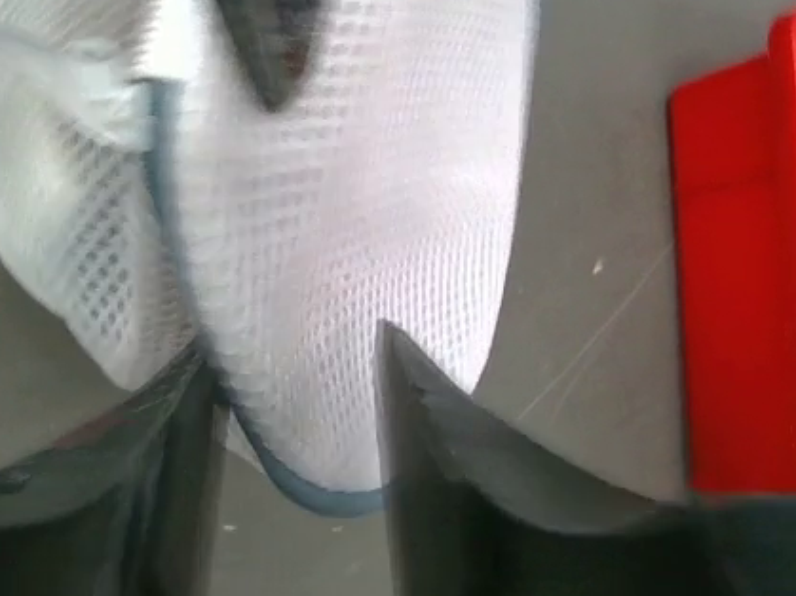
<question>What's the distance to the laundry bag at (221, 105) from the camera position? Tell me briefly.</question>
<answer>It's 11.8 cm away.</answer>
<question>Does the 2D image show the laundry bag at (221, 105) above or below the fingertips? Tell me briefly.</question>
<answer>The laundry bag at (221, 105) appears above the fingertips in the 2D image.</answer>
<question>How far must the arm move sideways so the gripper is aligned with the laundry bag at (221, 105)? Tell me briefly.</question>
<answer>From here, 1.2 cm to the left.</answer>
